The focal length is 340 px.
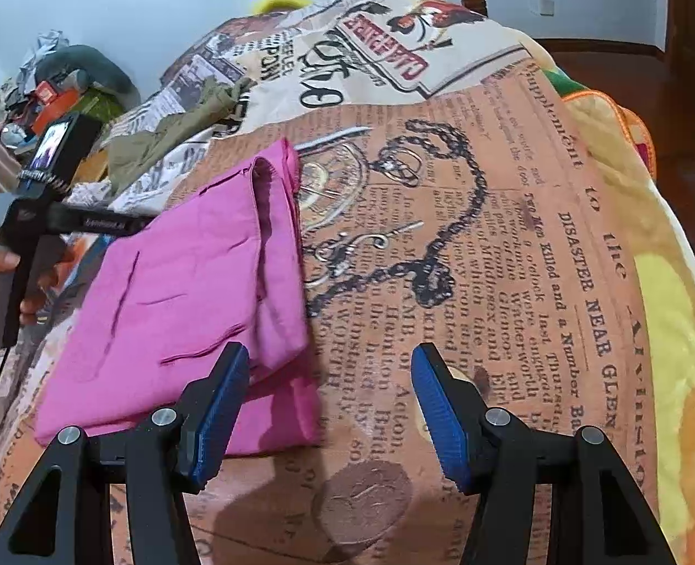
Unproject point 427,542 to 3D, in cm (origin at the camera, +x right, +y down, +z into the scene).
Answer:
(3.1, 9.5, 9.5)

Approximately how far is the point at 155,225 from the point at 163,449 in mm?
219

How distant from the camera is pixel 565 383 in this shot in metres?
0.146

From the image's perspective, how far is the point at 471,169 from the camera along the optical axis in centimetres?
25.2

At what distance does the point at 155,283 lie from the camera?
193 mm

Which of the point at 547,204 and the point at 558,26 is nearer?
the point at 547,204

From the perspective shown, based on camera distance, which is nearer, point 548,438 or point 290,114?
point 548,438

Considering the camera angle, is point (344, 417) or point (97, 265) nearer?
point (344, 417)

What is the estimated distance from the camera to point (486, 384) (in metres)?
0.152

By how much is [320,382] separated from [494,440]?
0.331 feet

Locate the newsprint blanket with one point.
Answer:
[532, 244]

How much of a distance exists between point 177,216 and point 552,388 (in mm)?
265

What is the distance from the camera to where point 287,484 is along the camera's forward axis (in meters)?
0.121

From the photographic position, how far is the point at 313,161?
0.297 m

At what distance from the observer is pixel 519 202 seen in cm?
22.2

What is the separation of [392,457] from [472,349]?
0.070 m

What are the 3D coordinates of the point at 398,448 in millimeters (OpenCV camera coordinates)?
(22, 70, 130)

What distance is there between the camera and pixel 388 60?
15.32 inches
